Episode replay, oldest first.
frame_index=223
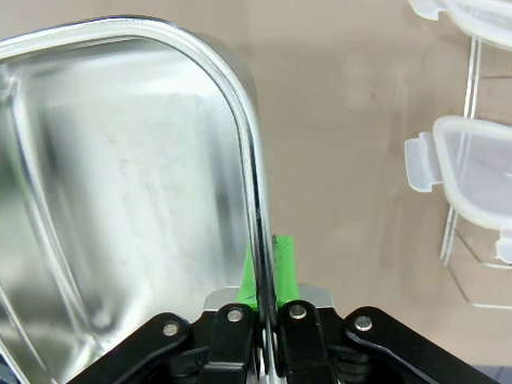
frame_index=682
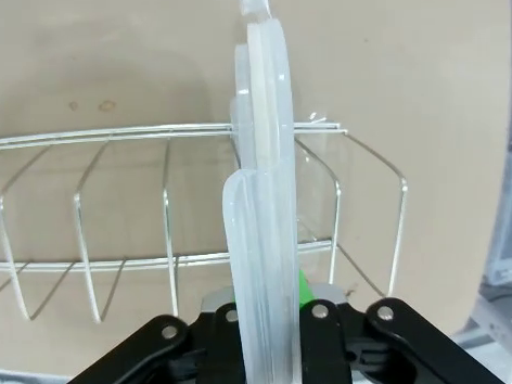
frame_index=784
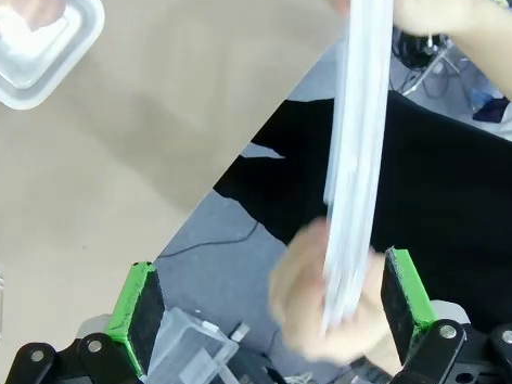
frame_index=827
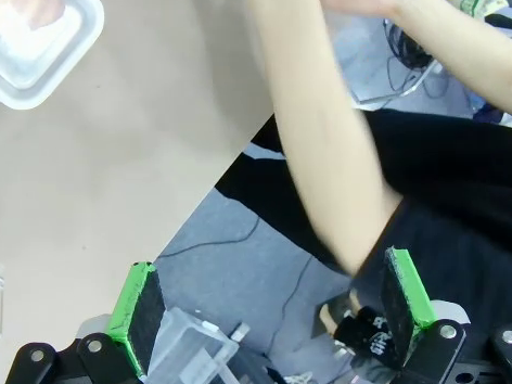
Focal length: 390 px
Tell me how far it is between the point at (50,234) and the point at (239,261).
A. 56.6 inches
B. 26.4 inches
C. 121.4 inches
A. 56.6 inches

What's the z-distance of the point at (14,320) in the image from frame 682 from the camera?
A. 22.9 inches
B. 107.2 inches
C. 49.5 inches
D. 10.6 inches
D. 10.6 inches

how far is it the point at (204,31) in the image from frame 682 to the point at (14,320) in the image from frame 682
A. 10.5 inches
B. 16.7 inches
A. 10.5 inches

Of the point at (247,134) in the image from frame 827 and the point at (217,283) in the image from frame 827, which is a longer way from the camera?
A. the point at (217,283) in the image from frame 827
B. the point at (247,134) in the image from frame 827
A. the point at (217,283) in the image from frame 827

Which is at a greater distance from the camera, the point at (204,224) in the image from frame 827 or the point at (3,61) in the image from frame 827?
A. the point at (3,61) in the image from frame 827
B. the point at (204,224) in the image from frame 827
B. the point at (204,224) in the image from frame 827

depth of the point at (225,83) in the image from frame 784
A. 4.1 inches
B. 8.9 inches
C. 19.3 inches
C. 19.3 inches

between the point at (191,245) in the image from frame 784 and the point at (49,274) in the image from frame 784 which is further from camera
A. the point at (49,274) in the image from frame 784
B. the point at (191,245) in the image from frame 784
B. the point at (191,245) in the image from frame 784

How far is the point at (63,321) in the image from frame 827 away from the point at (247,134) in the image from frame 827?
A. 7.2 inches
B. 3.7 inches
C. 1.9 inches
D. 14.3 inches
D. 14.3 inches

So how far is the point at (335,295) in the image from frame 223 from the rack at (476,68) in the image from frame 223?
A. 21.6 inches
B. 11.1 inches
B. 11.1 inches

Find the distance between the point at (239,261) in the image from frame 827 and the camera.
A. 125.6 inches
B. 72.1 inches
B. 72.1 inches

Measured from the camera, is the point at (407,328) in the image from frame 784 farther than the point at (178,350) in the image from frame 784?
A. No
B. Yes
A. No

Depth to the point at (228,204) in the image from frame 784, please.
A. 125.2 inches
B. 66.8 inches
B. 66.8 inches

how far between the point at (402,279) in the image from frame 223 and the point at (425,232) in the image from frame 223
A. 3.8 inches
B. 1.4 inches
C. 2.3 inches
C. 2.3 inches

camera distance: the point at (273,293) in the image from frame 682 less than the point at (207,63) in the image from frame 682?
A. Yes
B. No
A. Yes

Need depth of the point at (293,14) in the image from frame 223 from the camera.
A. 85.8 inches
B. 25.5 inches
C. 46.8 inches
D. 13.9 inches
D. 13.9 inches

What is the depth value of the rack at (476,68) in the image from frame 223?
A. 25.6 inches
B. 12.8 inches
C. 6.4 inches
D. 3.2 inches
B. 12.8 inches

